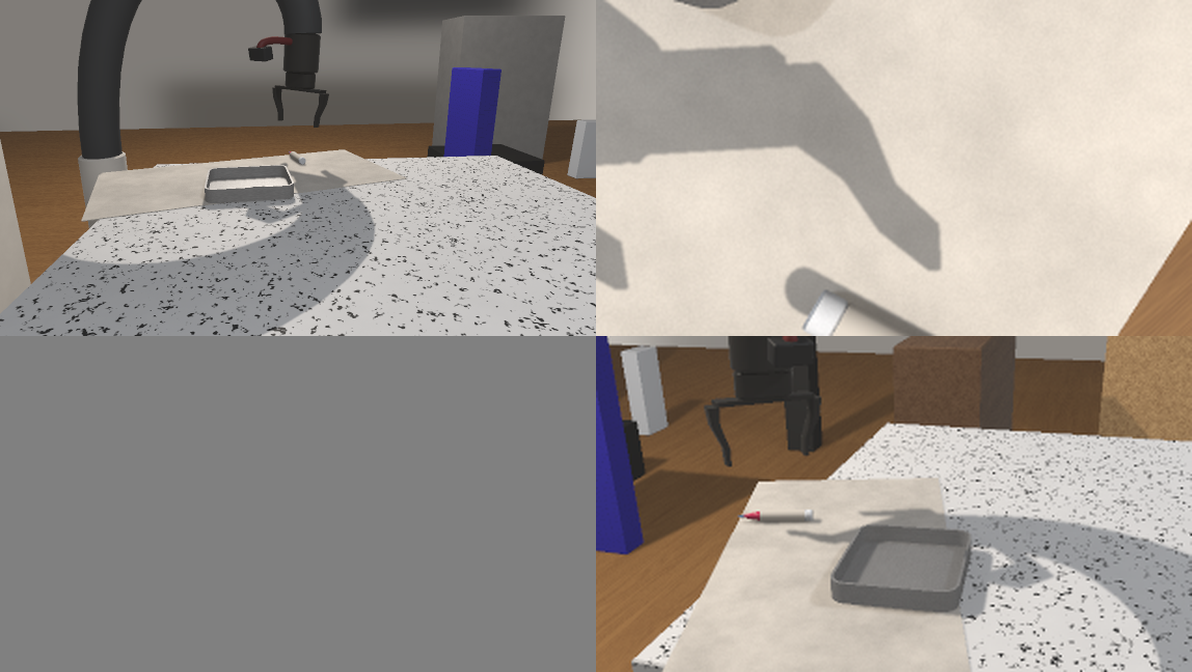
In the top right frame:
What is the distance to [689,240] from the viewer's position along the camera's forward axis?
0.215 meters

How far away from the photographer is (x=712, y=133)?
0.690 feet

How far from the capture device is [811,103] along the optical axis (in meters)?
0.207

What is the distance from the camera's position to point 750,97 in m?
0.208

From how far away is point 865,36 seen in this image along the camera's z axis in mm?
203
